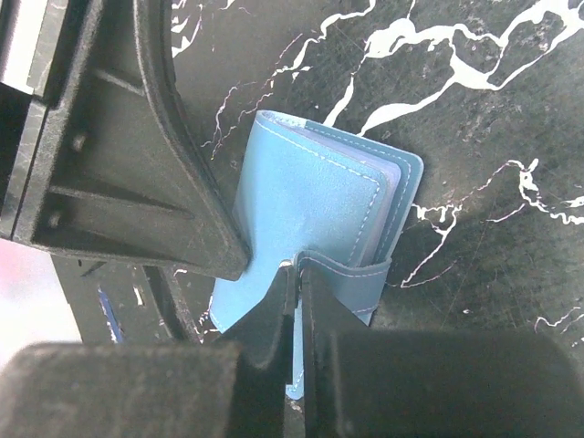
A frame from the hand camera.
Q: Depth comparison between pixel (57,62) and pixel (442,111): which is farther?
A: Pixel (442,111) is the more distant one.
Q: Determine whether pixel (473,140) is positioned farther from the camera than pixel (172,280). Write 1 for yes and 0 for no.
A: 0
Q: What distance separates pixel (57,189) from the camera?
A: About 12 centimeters.
Q: Tell me which of pixel (209,31) and pixel (108,87) is more distant from the lens.
A: Pixel (209,31) is farther.
Q: How far is pixel (473,140) away from pixel (209,31)?
A: It comes to 15 centimeters.
